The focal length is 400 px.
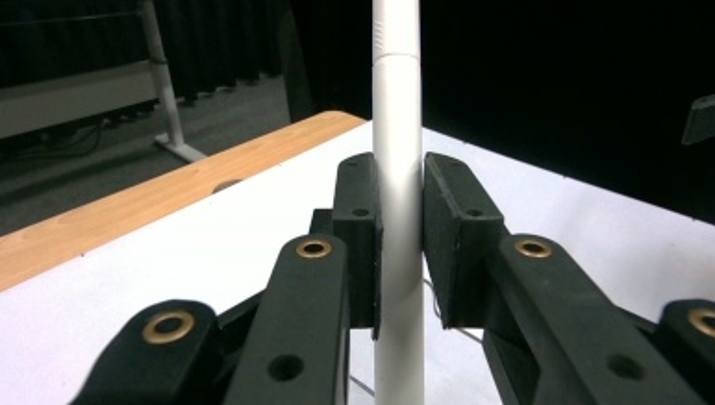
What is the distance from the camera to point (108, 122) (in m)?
2.064

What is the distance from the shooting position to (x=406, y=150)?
9.6cm

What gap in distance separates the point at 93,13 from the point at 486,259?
2.151 metres

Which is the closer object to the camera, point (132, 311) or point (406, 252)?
point (406, 252)

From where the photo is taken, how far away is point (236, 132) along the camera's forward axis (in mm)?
2015

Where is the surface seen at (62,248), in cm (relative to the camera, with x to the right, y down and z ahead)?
(-25.0, 3.9, 34.6)

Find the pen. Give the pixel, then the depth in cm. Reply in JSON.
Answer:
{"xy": [397, 124], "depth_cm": 9.6}

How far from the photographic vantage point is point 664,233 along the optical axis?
365mm

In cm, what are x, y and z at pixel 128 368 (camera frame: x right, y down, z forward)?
(-2.8, 2.1, 5.0)

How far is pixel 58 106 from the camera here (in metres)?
1.458

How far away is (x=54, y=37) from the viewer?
5.499 feet

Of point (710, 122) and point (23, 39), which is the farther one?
point (23, 39)

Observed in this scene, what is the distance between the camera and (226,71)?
2.443 meters

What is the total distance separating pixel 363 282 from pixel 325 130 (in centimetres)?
50.2

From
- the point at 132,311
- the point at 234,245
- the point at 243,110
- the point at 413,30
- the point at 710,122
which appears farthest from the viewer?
the point at 243,110

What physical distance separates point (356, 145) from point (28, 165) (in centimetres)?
181.9

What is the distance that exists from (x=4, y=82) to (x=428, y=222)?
212.3 cm

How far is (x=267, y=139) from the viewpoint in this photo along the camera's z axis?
0.537 metres
